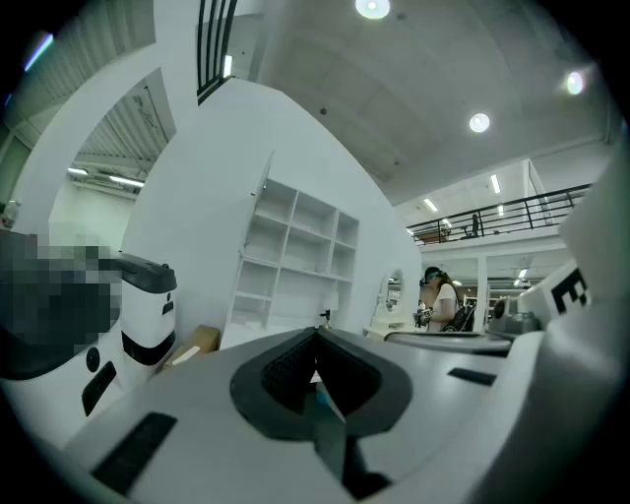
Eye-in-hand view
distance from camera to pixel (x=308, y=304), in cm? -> Around 140.0 centimetres.
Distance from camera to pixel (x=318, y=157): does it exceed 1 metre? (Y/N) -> Y
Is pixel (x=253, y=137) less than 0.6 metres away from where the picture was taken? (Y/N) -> N
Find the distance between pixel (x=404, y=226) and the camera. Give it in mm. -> Roughly 2328 millimetres from the viewpoint.
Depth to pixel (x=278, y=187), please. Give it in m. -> I'd say 1.178 metres.
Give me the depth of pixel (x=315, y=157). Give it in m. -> Estimated at 1.633 metres.
